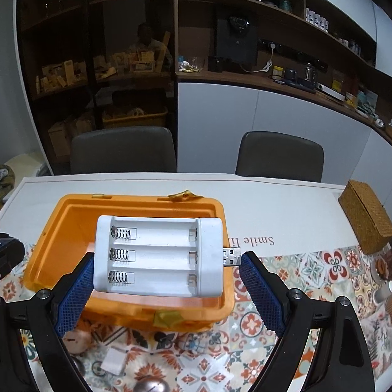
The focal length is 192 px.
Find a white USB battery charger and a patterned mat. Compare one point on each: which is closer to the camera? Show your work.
White USB battery charger: at (158, 256), depth ≈ 10.8 cm
Patterned mat: at (306, 287), depth ≈ 32.1 cm
Compare the depths: 10.8 < 32.1
Closer to the camera: white USB battery charger
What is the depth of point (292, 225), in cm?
44.9
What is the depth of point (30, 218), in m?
0.477
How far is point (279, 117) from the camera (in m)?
0.817
